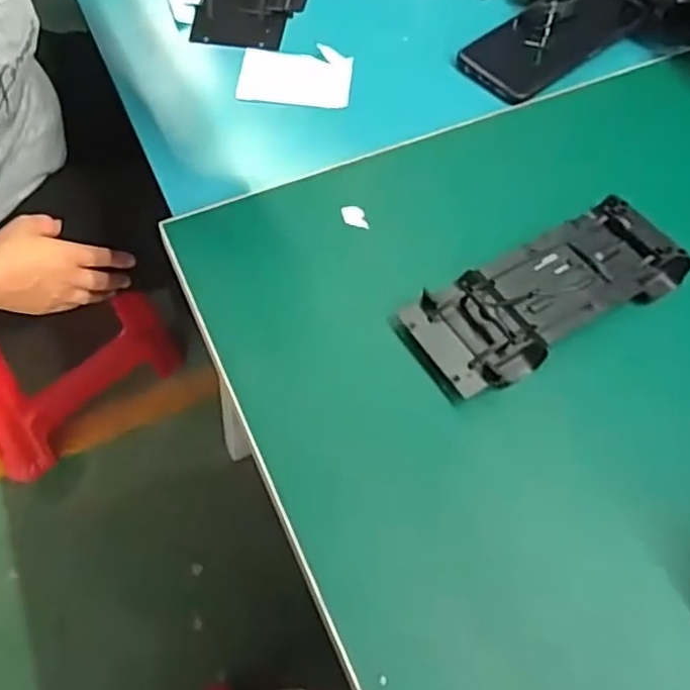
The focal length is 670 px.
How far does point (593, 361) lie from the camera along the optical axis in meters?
0.48

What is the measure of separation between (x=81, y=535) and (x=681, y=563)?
3.092ft

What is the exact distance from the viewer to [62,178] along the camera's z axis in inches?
26.73

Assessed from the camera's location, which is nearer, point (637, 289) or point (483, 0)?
point (637, 289)

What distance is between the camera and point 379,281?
493 millimetres

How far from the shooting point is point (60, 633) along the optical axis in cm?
106.1

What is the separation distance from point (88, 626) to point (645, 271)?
0.98 metres

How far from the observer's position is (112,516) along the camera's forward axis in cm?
111.2

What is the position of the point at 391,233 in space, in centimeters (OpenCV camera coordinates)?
(3.1, -8.7, 51.4)

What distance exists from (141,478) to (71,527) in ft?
0.47

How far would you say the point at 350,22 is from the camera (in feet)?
2.13

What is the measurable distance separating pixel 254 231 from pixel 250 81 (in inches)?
7.22

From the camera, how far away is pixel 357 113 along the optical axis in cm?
59.0

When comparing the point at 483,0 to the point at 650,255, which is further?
the point at 483,0

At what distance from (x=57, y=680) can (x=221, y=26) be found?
102.5 cm

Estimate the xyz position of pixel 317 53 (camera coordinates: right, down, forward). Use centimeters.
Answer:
(-2.8, -27.9, 61.2)

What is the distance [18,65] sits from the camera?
48.7cm

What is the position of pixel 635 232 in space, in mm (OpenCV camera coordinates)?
(195, -82, 502)

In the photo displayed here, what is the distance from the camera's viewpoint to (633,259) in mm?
498

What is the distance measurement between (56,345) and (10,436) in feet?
0.64
